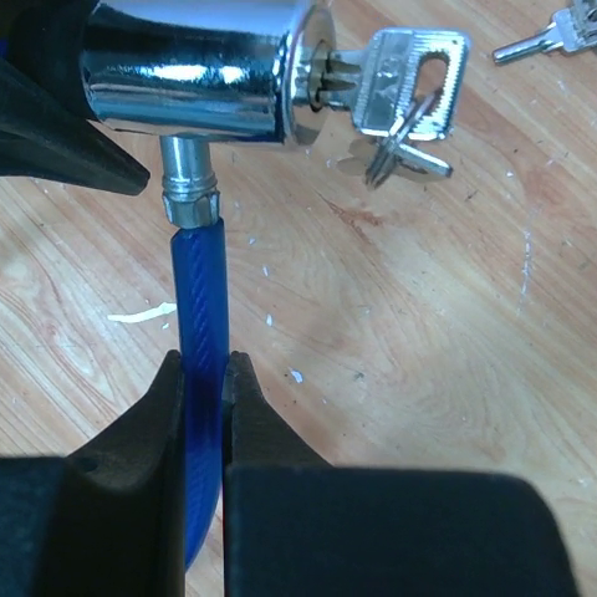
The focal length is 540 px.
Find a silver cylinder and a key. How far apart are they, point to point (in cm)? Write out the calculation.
Silver cylinder: pixel (198, 67), depth ≈ 8.7 cm
Key: pixel (560, 36), depth ≈ 21.1 cm
Difference across the image ≈ 15.0 cm
Depth difference = 21.1 - 8.7 = 12.4 cm
Distance = √(difference across the image² + depth difference²) = √(15.0² + 12.4²) = 19.5 cm
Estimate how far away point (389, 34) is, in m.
0.086
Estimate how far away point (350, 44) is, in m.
0.225
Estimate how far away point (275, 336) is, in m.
0.229
